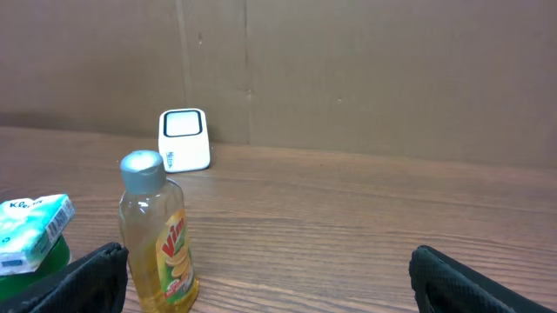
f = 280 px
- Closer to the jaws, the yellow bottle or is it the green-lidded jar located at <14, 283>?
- the yellow bottle
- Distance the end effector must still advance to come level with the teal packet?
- 11.6cm
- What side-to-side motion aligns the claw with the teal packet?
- left: 20.0cm
